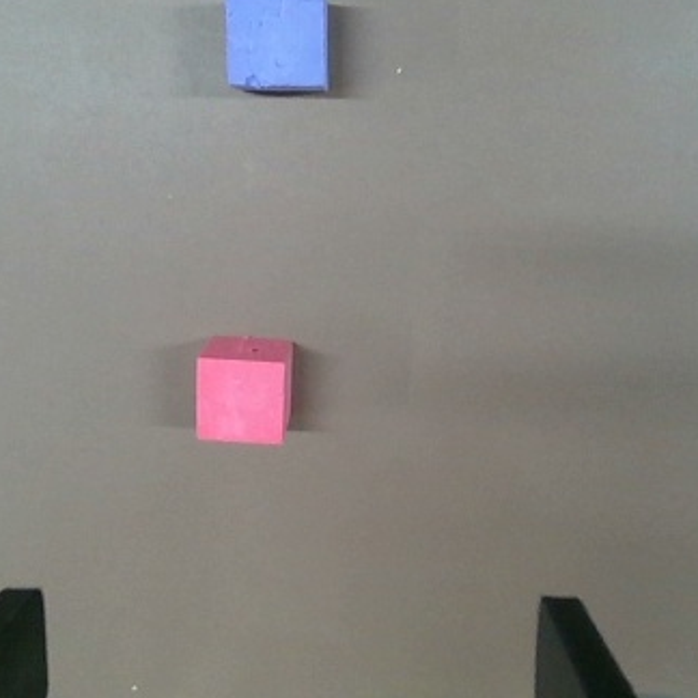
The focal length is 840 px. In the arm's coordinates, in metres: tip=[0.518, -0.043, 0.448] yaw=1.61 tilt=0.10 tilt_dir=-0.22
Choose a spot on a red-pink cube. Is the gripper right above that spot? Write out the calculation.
Red-pink cube: pixel (240, 371)
Going straight down, the gripper lands at: (345, 300)
Offset right in the image ≈ -0.072 m
Offset up in the image ≈ -0.038 m
Image right, in the arm's axes = (cos(yaw), sin(yaw)) = (cos(1.61), sin(1.61)) = (-0.039, 0.999)
Image up, in the arm's axes = (-sin(yaw), cos(yaw)) = (-0.999, -0.039)
Move = offset right × image right + offset up × image up = -0.072 × (-0.039, 0.999) + (-0.038) × (-0.999, -0.039) = (0.041, -0.070) m
New position = tip + move = (0.518, -0.043) + (0.041, -0.070) = (0.559, -0.113) m
Distance to move = √(0.041² + (-0.070)²) = 0.081 m
Lined up (within 0.02 m)? 0.081 ≥ 0.02, so no
